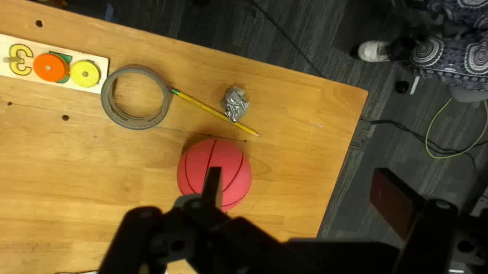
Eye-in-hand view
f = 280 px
Q: Does nudging the ball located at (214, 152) on its right side, as the camera sees it, move it farther or closer, relative to the grey tape roll?
A: closer
Q: Working rightmost-first in the camera view, which should be grasped before the other, the grey tape roll or the white shoe?
A: the white shoe
Q: To keep the ball from colliding with the white shoe, which sideways direction in the image should it not be moved, left or right?
A: right
Q: Would a depth camera at this viewpoint give the grey tape roll a greater depth reading than the white shoe?
A: no
